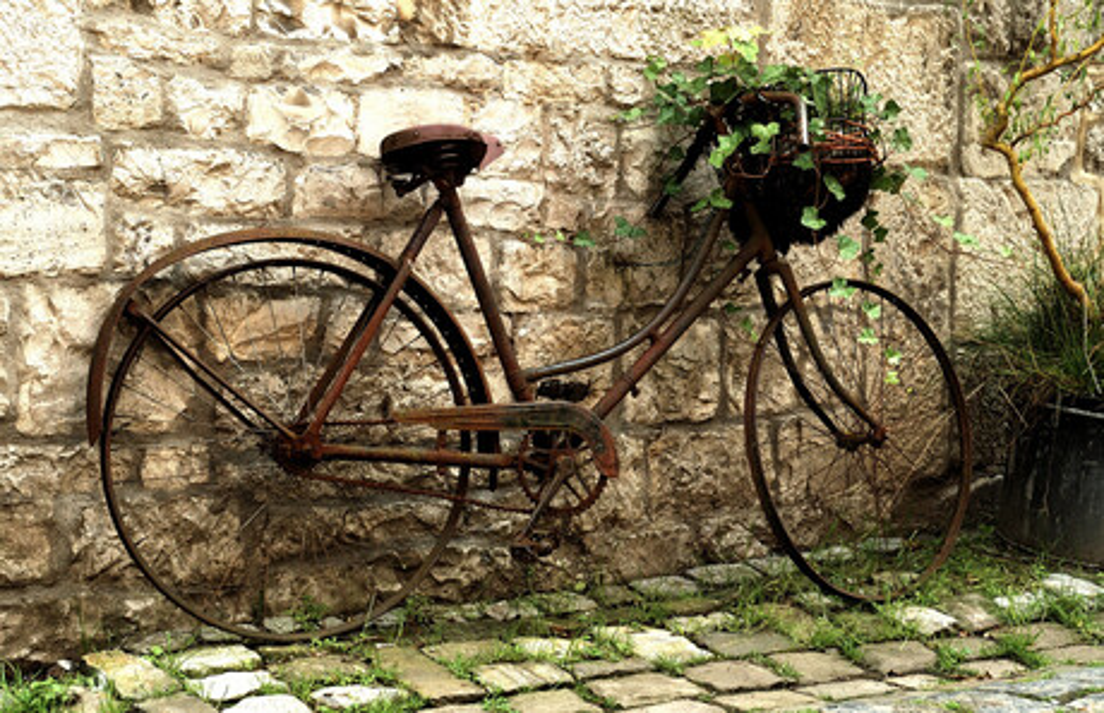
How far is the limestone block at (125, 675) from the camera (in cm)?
325.2
